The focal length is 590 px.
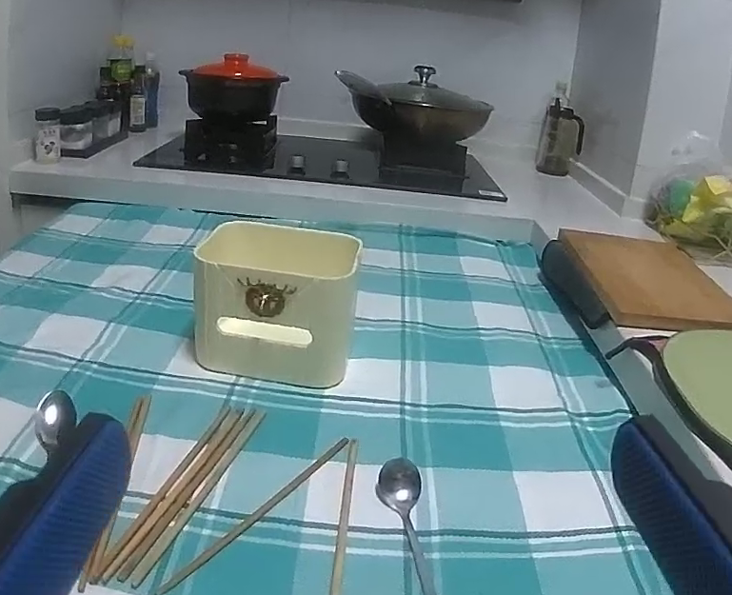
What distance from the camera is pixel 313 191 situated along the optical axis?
3.391 ft

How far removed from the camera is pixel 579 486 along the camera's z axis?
1.566ft

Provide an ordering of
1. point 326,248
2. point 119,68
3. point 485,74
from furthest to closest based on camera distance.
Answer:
point 485,74
point 119,68
point 326,248

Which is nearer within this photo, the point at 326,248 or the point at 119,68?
the point at 326,248

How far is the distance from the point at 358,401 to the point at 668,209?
2.440ft

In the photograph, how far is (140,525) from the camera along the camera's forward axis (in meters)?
0.384

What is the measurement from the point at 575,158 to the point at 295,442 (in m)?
1.166

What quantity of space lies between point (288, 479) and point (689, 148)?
0.991 m

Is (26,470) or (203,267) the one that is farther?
(203,267)

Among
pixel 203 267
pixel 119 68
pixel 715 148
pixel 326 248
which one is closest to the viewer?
pixel 203 267

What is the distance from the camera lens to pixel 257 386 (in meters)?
0.583

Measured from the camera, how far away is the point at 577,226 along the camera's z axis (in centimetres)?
101.4

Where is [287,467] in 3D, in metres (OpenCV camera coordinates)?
(-0.066, 0.145, 0.479)

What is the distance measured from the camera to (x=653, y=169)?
105.9 centimetres

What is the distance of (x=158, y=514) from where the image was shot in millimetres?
397

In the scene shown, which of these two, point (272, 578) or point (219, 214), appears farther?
point (219, 214)

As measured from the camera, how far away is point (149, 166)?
1.081 metres

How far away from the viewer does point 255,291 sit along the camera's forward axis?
21.62 inches

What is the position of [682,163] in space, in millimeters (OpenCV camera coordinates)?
(618, -250, 1002)

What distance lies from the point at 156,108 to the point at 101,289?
90.9 centimetres

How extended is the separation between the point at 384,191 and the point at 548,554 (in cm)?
78.4

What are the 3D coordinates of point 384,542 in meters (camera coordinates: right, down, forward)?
(0.013, 0.185, 0.415)

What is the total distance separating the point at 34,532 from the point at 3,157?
1.139m
